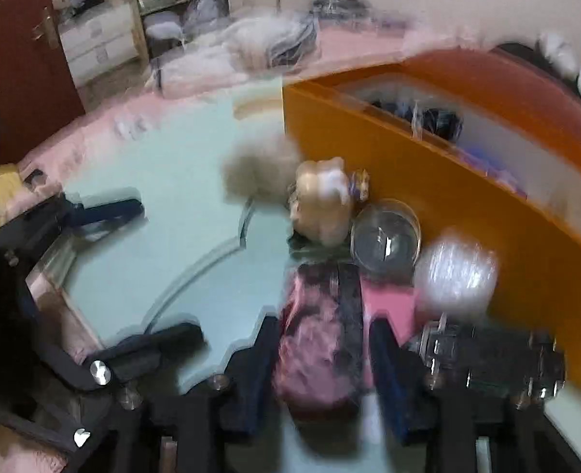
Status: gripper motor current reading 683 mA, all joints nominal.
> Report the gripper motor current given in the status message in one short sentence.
The gripper motor current is 683 mA.
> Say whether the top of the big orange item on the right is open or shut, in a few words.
Open at the top
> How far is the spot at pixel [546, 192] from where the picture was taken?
Somewhere near 0.15m.
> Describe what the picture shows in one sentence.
Black gripper parts frame a blurry view of a pale green surface with a dark red object and other small items beside an open orange box.
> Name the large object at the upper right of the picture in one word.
Box
